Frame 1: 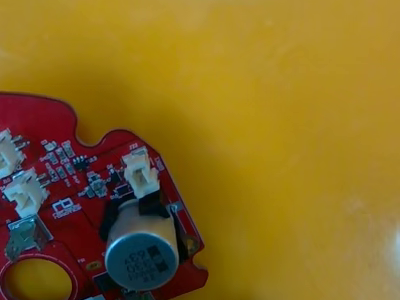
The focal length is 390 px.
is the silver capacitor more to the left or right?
left
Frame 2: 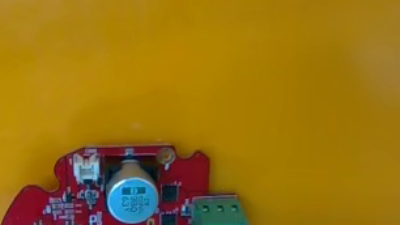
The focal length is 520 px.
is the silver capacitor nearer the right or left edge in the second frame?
left
